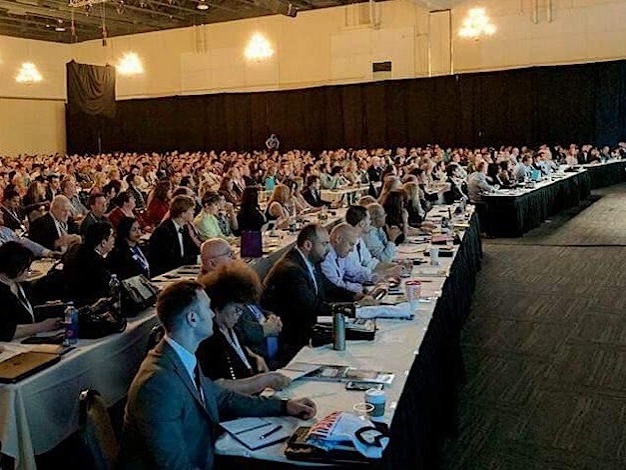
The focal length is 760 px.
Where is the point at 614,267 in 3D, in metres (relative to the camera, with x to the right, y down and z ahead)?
(3.56, 0.38, 9.19)

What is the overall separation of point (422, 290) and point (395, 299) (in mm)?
362

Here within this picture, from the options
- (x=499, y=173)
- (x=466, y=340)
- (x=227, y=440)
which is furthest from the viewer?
(x=499, y=173)

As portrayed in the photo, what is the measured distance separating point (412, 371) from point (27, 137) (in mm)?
25627

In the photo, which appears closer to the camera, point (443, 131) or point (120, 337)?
point (120, 337)

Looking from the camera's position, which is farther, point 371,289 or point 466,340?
point 466,340

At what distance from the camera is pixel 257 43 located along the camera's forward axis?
75.1ft

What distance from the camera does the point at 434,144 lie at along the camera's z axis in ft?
77.2

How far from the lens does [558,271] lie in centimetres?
903

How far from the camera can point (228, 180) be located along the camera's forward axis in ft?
38.7

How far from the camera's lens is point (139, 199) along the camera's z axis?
12617 millimetres

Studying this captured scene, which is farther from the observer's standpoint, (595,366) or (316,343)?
(595,366)

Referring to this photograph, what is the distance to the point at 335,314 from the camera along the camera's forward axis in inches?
146

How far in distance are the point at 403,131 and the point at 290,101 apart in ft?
12.8

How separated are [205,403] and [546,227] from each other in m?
10.9

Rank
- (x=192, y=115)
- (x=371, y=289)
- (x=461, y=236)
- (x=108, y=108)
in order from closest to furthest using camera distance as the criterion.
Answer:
(x=371, y=289)
(x=461, y=236)
(x=108, y=108)
(x=192, y=115)

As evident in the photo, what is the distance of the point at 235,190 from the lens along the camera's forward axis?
494 inches

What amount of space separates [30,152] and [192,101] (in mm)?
6149

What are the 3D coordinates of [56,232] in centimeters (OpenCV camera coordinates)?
(-263, -3, 761)

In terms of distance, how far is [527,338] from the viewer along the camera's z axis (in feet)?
20.6

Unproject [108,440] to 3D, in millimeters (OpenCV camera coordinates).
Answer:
(-683, 685, 2488)

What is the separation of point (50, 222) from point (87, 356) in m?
4.39

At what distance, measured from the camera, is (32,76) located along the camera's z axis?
74.7ft
